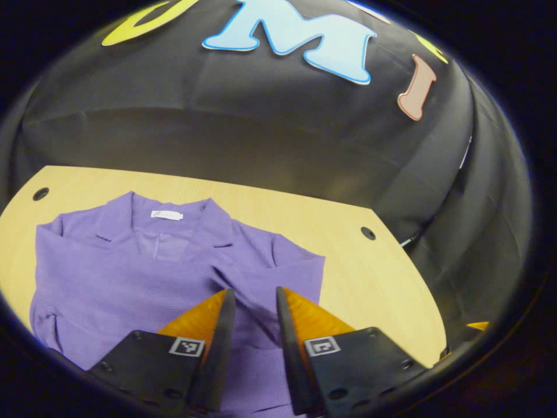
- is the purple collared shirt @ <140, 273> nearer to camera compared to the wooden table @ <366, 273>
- yes
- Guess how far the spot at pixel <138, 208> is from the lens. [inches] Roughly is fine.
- 10 inches
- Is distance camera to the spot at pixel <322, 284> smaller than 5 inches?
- no
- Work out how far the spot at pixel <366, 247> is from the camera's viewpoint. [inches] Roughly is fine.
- 17 inches
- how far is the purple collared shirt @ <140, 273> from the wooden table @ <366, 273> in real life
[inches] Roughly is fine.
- 16 inches
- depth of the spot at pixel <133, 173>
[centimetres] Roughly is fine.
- 36 centimetres
